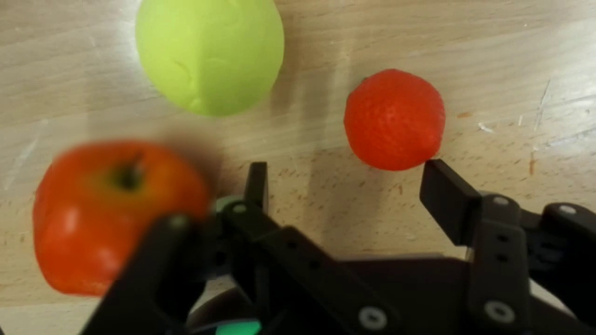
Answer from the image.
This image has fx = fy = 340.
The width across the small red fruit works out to 1.6 inches.
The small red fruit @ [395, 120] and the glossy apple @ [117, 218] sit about 4.7 inches from each other.
